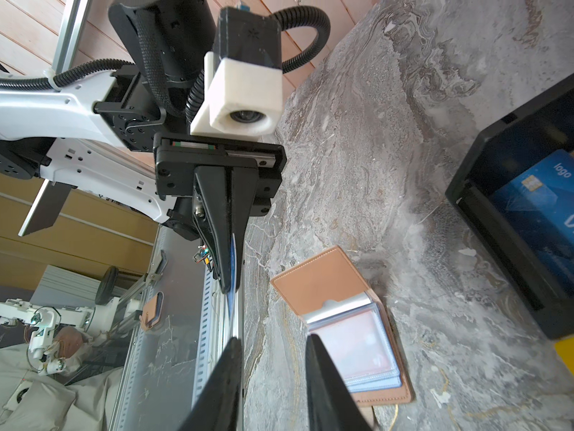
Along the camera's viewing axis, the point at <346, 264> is 10.1 in out.
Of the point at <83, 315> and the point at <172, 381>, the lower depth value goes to the point at <172, 381>.
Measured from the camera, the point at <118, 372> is 32.8 in away.
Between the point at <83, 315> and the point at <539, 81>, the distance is 51.7 in.
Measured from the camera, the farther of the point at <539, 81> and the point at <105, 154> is the point at <105, 154>.
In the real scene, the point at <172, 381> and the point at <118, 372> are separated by 21.1 in, point to point.
